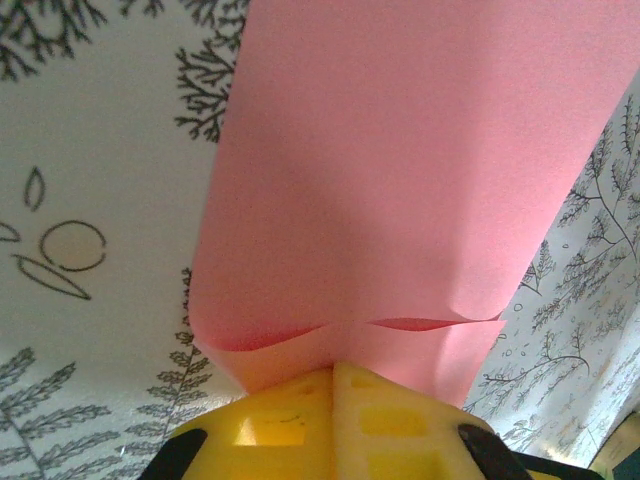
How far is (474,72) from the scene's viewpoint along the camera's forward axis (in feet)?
0.25

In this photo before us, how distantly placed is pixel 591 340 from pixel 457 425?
0.19 meters

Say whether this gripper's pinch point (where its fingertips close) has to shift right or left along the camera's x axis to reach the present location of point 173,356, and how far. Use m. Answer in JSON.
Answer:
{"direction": "left", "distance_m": 0.027}

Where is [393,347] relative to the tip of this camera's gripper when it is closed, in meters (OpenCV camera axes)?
(0.016, -0.007, 0.007)

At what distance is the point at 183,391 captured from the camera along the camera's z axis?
0.231ft

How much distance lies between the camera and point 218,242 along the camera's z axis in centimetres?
6.2

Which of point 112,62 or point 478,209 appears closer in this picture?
point 112,62

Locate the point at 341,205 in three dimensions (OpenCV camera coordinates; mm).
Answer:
(3, -7, 73)

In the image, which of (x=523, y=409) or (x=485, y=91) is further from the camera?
(x=523, y=409)

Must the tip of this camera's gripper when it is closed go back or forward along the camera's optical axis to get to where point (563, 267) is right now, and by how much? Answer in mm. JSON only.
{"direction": "forward", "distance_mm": 50}

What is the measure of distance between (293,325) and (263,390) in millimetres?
14

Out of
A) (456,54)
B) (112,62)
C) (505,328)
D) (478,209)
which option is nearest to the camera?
(112,62)

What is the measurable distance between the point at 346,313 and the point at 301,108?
46 mm

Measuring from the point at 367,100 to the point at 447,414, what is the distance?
0.06 metres

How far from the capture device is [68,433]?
0.06m

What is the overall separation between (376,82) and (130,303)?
0.05 meters

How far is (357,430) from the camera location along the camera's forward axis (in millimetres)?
63

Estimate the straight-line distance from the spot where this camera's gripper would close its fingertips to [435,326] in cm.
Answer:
3.4

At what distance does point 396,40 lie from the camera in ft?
0.21

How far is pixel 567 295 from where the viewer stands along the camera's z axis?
15.9cm

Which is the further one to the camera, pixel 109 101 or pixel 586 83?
pixel 586 83

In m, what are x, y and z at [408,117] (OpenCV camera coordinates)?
(0.016, -0.023, 0.072)

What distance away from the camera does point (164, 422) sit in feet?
0.23

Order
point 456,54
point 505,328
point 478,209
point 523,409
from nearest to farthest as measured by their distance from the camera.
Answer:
point 456,54, point 478,209, point 505,328, point 523,409

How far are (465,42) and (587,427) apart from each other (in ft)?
1.14

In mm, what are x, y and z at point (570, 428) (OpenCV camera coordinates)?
(175, 133, 272)

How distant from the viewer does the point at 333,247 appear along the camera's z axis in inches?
3.00
